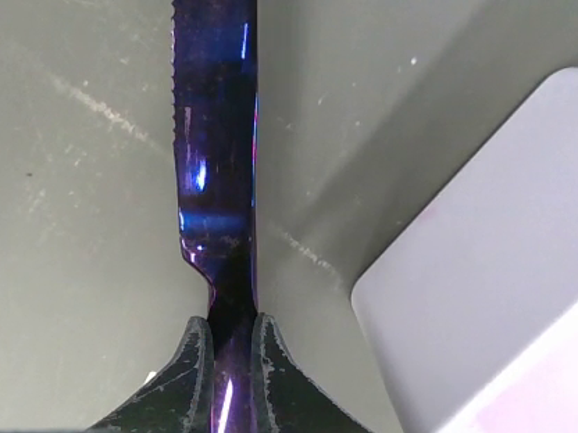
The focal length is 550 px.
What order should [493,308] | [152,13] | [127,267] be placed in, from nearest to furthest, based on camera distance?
[493,308]
[152,13]
[127,267]

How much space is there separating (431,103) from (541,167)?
0.04m

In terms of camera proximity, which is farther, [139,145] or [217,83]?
[139,145]

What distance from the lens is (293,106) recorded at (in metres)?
0.15

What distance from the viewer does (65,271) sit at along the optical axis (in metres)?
0.15

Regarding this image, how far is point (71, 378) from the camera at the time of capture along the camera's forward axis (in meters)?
0.17

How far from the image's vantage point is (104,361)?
0.541ft

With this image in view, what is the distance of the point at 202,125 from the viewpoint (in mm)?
127

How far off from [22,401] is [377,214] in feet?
0.42

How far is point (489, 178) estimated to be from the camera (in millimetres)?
142

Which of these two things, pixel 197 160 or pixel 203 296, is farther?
pixel 203 296

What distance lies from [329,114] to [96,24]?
2.51 inches

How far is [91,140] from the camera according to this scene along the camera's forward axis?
5.65 inches

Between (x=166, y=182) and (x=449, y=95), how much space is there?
8.0 centimetres

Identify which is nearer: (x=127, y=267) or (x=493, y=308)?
(x=493, y=308)

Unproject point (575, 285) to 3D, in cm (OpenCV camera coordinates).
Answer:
(5.0, 1.2, 9.7)

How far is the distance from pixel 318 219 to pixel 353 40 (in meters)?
0.05

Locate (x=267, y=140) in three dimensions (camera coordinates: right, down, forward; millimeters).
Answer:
(-6, -20, 149)

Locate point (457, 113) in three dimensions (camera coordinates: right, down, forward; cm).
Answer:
(4.6, -2.8, 15.3)

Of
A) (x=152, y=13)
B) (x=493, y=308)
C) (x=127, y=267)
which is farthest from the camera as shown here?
(x=127, y=267)

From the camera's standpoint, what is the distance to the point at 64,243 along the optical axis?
0.15m

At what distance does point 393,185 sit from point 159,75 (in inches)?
2.79

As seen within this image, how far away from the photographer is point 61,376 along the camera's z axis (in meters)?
0.17
